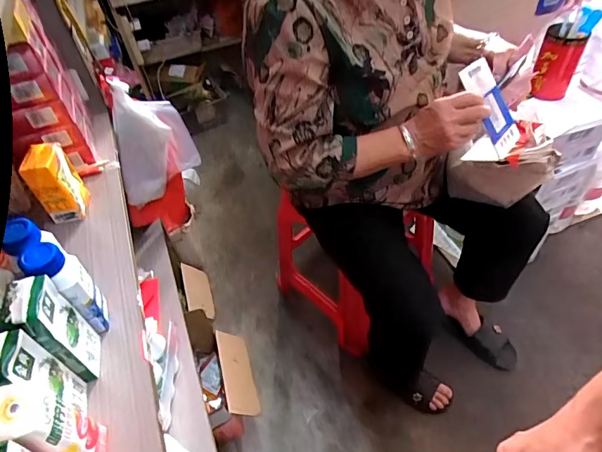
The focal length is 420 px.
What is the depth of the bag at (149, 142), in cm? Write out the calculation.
Opposite edges: (115, 78), (139, 206)
Physical size ≈ 29.0 cm
Size in the image = sqrt((139 - 115)^2 + (206 - 78)^2) = 130 px
Distance from the camera = focal length * physical size / size in the image = 420 * 29.0 / 130 = 93.7 cm
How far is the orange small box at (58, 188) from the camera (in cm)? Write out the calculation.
Opposite edges: (31, 145), (81, 220)
Physical size ≈ 13.6 cm
Size in the image = sqrt((81 - 31)^2 + (220 - 145)^2) = 90 px
Distance from the camera = focal length * physical size / size in the image = 420 * 13.6 / 90 = 63.5 cm
